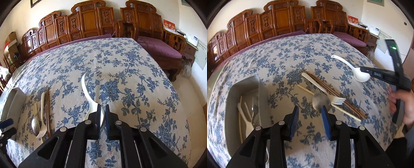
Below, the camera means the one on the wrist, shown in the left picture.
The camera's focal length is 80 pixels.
- What depth would a depth sensor at the camera report for the white spoon at 86,92? No need to be exact.
- 18 centimetres
- The blue floral tablecloth at 116,64 and the surface at 114,65: distance? No need to be exact.
- 1 centimetre
- How far from the camera would you say the surface at 114,32 is? No need to be exact.
- 82 centimetres
- distance from camera to the blue floral tablecloth at 116,64? No need to be exact.
- 25 centimetres
- Find the depth of the surface at 125,70. No need to be exact.
- 23 centimetres
